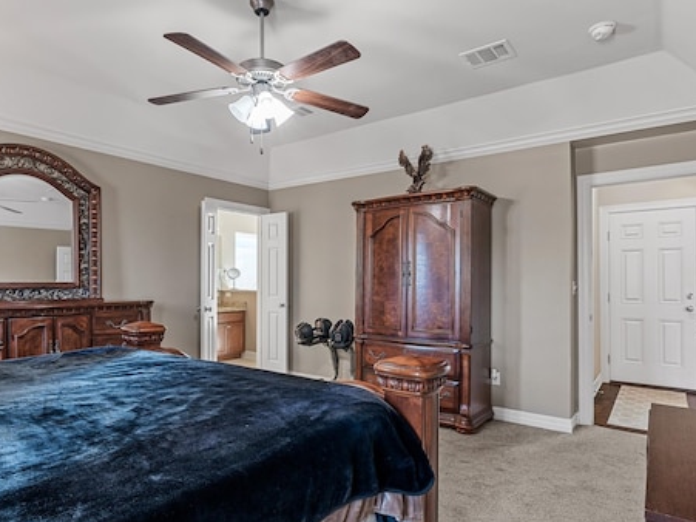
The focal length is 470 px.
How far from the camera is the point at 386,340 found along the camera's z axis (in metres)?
4.33

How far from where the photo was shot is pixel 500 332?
4.41 m

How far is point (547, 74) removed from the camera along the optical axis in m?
3.95

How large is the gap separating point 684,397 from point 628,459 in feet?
8.40

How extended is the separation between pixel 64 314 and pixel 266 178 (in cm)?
304

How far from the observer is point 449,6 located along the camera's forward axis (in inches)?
117

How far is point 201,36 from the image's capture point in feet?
10.5

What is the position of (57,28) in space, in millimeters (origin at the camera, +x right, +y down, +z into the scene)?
(-1905, -1520, 3009)

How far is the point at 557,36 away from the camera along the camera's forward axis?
338 cm

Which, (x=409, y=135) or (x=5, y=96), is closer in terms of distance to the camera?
(x=5, y=96)

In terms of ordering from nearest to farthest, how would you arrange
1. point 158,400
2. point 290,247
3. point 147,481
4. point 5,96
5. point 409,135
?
point 147,481
point 158,400
point 5,96
point 409,135
point 290,247

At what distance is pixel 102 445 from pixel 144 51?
3150 millimetres

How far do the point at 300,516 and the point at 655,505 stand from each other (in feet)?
2.52

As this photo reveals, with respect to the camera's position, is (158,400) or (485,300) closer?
(158,400)

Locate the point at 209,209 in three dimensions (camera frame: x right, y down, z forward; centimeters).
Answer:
(-150, -55, 501)

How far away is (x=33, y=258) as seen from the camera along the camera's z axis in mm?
3713

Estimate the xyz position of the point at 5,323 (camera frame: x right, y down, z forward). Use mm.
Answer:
(-2396, 437, 3116)

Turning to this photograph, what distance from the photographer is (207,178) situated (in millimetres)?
5166

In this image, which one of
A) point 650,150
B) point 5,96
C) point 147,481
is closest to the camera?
point 147,481

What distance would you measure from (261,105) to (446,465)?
2.61m

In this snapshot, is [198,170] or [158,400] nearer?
[158,400]

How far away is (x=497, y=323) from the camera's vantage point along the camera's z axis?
4430 mm

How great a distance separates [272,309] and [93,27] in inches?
136
